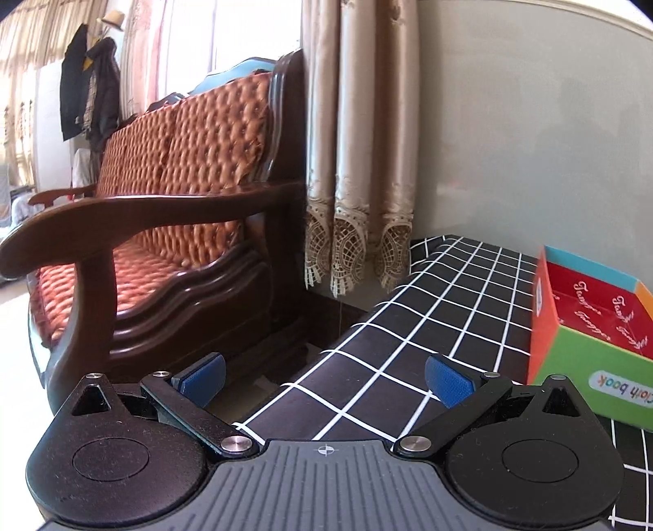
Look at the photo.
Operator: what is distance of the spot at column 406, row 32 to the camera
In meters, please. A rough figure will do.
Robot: around 0.41 m
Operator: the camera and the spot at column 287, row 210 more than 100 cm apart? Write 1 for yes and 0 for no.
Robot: 0
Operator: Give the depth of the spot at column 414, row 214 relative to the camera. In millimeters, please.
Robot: around 630 mm
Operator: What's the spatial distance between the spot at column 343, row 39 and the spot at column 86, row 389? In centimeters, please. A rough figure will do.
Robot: around 58 cm
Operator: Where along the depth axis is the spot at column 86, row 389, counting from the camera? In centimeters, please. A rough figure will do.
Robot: around 7 cm
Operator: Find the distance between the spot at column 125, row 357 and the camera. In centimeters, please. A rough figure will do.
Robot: around 41 cm
